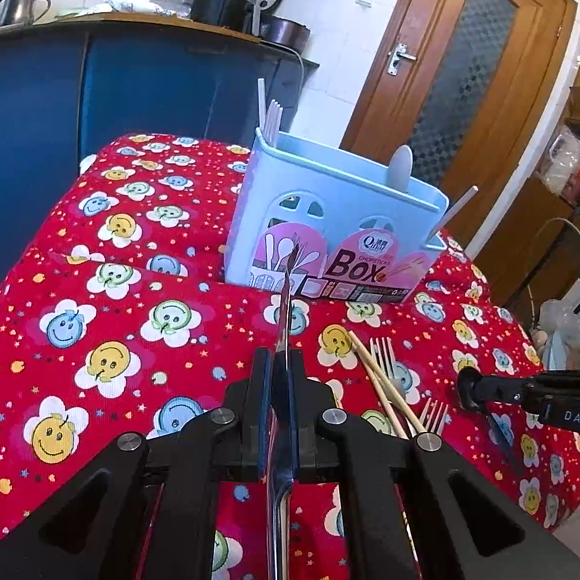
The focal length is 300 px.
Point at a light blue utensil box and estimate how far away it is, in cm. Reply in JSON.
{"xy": [338, 232], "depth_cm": 21.2}
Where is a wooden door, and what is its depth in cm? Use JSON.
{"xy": [460, 90], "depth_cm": 104.8}
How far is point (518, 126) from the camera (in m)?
1.00
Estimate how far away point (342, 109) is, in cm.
135.3
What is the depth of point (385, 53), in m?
1.09
